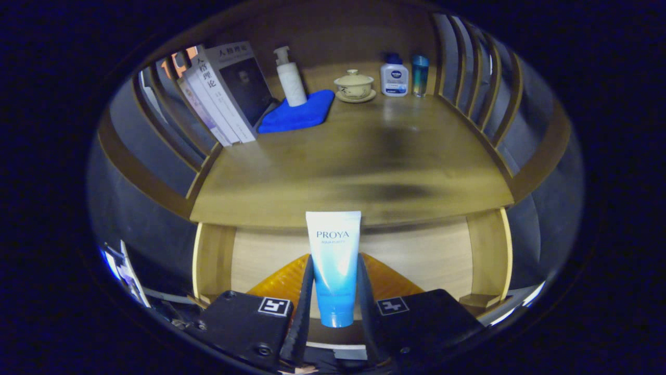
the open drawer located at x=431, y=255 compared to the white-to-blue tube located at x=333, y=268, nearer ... The white-to-blue tube
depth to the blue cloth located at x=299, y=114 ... 284 millimetres
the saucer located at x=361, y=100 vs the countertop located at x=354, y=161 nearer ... The countertop
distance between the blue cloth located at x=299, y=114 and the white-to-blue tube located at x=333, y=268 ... 296 millimetres
